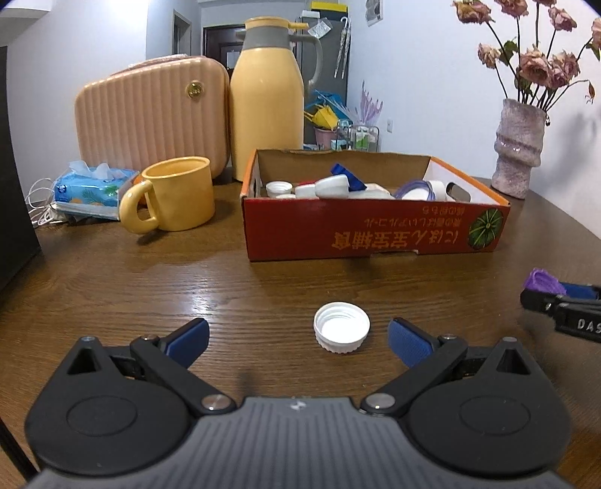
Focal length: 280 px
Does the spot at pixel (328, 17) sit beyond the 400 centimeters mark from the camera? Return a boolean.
false
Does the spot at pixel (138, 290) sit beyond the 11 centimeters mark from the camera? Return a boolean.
true
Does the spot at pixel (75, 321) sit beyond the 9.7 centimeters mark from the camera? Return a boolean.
true
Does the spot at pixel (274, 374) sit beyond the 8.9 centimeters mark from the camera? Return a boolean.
true
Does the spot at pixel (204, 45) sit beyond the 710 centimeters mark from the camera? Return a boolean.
false
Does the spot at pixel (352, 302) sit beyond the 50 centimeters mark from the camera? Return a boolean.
false
